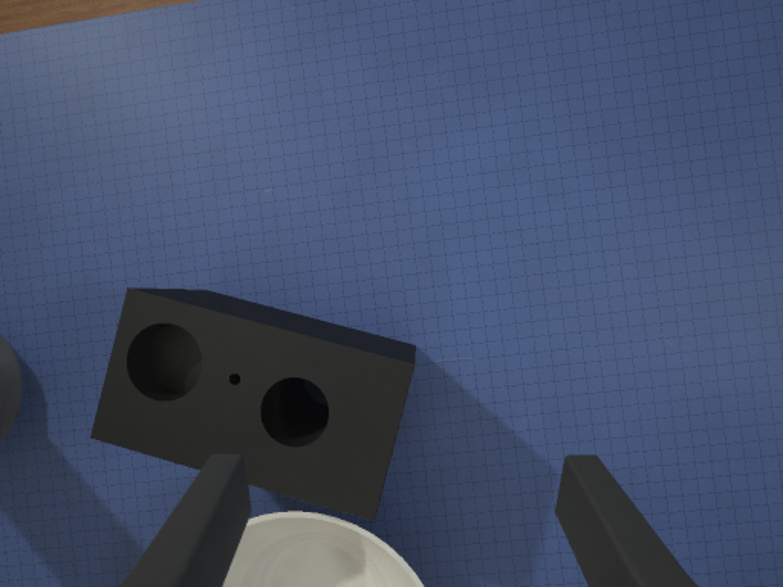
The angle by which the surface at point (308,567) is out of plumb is 90°.
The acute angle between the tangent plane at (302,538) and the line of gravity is 47°.
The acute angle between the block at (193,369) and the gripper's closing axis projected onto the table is 14°.
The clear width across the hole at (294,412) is 0.029 metres.
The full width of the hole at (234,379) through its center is 0.005 metres.
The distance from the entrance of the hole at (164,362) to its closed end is 0.015 metres.
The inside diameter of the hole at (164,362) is 0.034 metres.
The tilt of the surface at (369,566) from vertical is 47°.
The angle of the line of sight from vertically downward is 4°.
